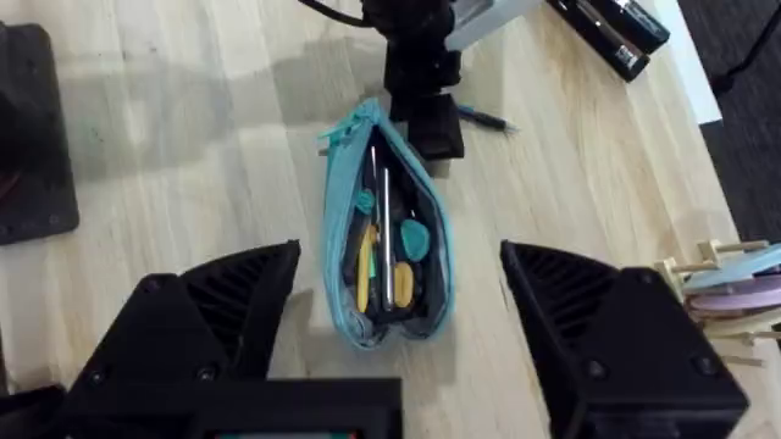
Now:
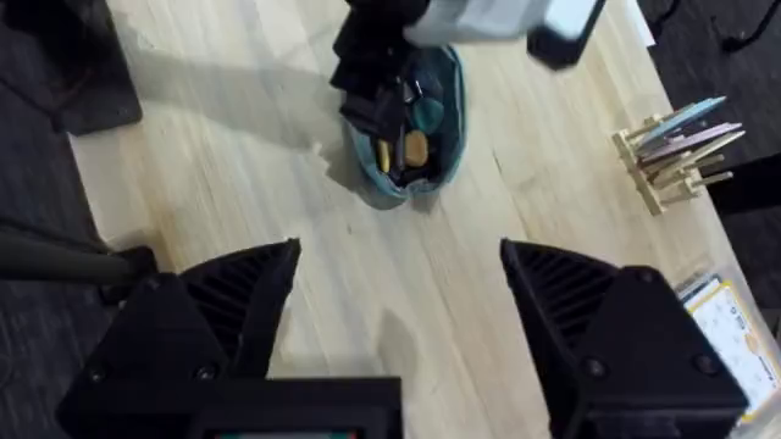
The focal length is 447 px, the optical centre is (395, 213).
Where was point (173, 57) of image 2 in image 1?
[124, 154]
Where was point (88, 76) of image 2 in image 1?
[19, 177]
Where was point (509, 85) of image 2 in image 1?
[527, 195]
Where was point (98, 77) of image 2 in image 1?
[30, 179]
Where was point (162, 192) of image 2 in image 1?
[89, 317]
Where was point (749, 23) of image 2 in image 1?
out of view
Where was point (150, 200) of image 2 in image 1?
[73, 327]
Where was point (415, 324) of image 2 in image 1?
out of view
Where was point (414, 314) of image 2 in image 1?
out of view
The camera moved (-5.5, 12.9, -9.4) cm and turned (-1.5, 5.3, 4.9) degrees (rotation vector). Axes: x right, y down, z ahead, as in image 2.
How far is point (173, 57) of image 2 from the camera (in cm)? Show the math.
Match in image 1: (124, 154)
Lens distortion: small
Without the rotation = (124, 154) rotated by (1.5, -5.3, -4.9) degrees = (58, 165)
Shift in x = 58 - 173 = -115 px
Pixels from centre = 58 - 395 = -337 px
Depth = (focal length × move right - pixels from centre × move ahead) / shift = (447 × (-5.5) - (-337) × (-9.4)) / (-115) = (-2458.5 - 3167.8) / (-115) = -5626.3 / (-115) = 48.9 cm
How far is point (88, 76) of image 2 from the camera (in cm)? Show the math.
Match in image 1: (19, 177)
Lens distortion: small
Without the rotation = (19, 177) rotated by (1.5, -5.3, -4.9) degrees = (-61, 199)
Shift in x = -61 - 88 = -149 px
Pixels from centre = -61 - 395 = -456 px
Depth = (focal length × move right - pixels from centre × move ahead) / shift = (447 × (-5.5) - (-456) × (-9.4)) / (-149) = (-2458.5 - 4286.4) / (-149) = -6744.9 / (-149) = 45.3 cm
